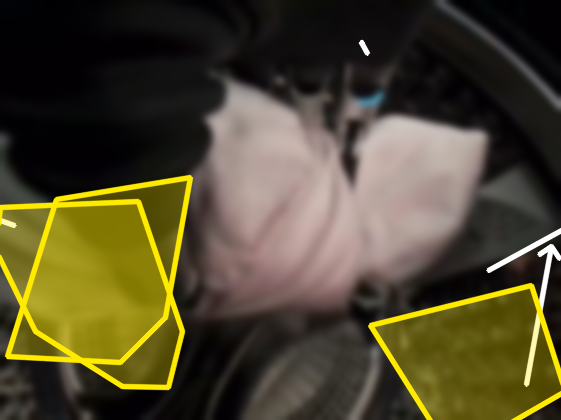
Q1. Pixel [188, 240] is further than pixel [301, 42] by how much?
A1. 2.7 centimeters.

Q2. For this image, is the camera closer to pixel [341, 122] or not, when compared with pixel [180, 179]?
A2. No.

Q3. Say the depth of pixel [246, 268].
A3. 10.4 centimeters.

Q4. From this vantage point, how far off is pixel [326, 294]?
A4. 11.5 centimeters.

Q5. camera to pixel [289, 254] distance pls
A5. 10.3 centimeters.

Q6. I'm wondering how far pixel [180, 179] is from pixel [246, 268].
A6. 4.9 centimeters.

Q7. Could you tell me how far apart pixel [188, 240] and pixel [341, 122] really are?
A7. 7.9 centimeters.

